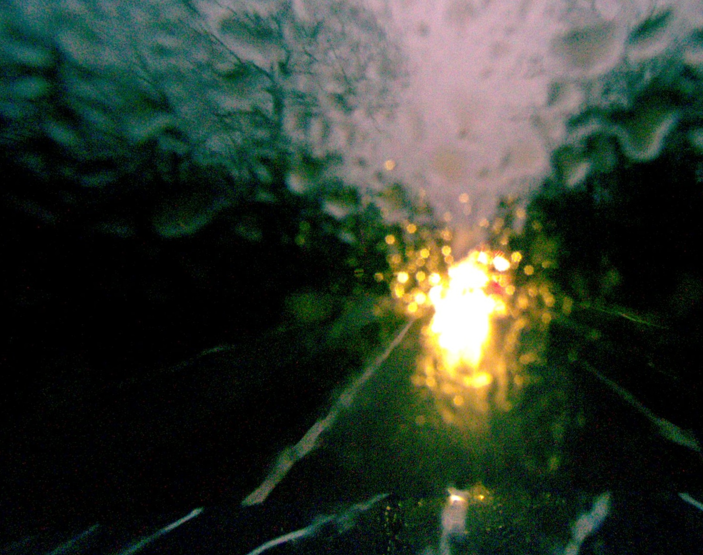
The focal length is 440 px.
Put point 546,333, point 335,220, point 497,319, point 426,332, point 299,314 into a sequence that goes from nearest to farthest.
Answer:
point 546,333 → point 426,332 → point 497,319 → point 299,314 → point 335,220

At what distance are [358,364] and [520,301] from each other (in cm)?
1390

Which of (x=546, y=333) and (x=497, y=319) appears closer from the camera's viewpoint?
(x=546, y=333)

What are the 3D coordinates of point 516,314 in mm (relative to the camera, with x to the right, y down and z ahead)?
(5736, 1316, 14686)

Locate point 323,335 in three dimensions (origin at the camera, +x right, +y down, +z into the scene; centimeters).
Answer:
(-74, 159, 1252)

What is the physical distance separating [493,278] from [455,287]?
76.9 ft

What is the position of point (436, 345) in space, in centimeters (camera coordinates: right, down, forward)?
(183, 151, 952)

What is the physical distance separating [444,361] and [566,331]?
4.47m

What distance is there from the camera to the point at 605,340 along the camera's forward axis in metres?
8.92

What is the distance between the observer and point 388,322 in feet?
47.5

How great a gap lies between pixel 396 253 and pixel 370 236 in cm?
1426

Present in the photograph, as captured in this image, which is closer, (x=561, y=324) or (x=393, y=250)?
(x=561, y=324)

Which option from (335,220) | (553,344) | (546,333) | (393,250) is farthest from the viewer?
(393,250)

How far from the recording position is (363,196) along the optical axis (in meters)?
46.9

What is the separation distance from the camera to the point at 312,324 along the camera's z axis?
620 inches

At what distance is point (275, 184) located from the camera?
120 feet

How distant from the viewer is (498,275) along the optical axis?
48.7 m

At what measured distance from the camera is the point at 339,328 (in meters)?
14.2

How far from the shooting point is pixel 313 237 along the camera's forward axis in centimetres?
4314

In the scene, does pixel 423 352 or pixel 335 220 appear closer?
pixel 423 352

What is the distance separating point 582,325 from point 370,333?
19.5 feet

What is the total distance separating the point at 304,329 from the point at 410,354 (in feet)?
20.9

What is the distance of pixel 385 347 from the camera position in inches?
383
